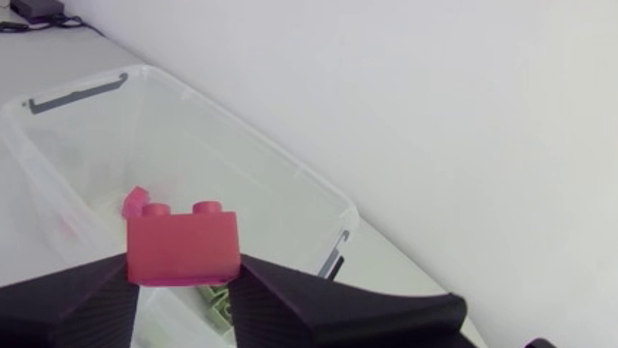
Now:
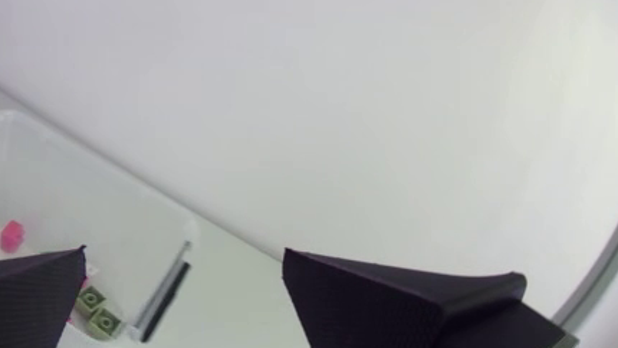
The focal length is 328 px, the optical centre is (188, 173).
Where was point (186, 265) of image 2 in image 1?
[341, 259]
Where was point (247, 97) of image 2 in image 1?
[401, 72]
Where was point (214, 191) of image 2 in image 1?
[357, 174]
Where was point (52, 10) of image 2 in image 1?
out of view
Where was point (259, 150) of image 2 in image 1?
[409, 133]
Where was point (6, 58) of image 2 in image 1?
[135, 19]
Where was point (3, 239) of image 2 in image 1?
[126, 206]
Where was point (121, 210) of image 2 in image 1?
[269, 185]
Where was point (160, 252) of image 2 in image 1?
[307, 238]
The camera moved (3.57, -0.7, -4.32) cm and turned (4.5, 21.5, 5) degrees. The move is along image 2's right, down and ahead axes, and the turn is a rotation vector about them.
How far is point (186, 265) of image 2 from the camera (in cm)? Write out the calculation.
Same point in image 1: (341, 259)
Lens distortion: too large to triangulate
Depth by eye ≈ 29.8 cm
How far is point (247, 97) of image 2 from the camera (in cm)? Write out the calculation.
Same point in image 1: (401, 72)
Lens distortion: too large to triangulate
Depth by eye ≈ 55.4 cm
